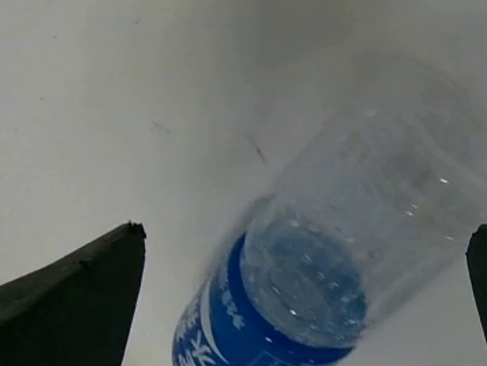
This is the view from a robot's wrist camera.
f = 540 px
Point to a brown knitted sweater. Not in this picture
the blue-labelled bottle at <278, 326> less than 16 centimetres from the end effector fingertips Yep
